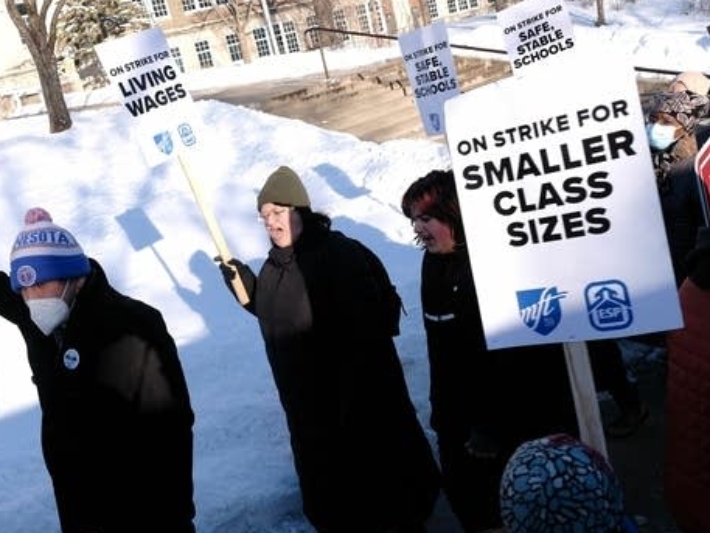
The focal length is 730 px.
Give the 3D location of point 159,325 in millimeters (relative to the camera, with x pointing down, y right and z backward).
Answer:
(211, -699, -2569)

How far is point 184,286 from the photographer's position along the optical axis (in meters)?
7.80

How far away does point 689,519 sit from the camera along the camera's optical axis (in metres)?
2.12

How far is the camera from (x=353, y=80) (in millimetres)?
16486

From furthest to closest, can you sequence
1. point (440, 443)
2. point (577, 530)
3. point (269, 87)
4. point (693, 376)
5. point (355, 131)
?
point (269, 87) > point (355, 131) > point (440, 443) > point (693, 376) > point (577, 530)

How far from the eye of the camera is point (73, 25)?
30782 millimetres

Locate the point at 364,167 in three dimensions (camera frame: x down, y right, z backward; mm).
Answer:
(-1474, 134, -10786)

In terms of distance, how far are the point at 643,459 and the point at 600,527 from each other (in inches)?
109

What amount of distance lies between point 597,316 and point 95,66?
3448 centimetres

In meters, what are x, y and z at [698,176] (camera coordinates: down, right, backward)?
(-0.49, 1.86, -4.04)

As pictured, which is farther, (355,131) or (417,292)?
(355,131)

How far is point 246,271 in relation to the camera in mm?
3953

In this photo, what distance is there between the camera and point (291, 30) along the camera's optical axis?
41.1 m

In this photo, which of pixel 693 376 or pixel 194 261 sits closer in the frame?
pixel 693 376

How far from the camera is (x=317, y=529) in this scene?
3.52 meters

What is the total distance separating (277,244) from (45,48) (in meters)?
13.5

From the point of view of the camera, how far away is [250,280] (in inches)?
156

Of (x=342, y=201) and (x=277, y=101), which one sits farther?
(x=277, y=101)

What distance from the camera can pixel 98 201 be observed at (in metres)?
10.6

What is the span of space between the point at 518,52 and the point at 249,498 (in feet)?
17.1

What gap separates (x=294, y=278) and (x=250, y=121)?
10890 millimetres

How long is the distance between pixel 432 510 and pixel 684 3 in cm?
3049

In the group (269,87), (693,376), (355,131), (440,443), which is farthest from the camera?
(269,87)
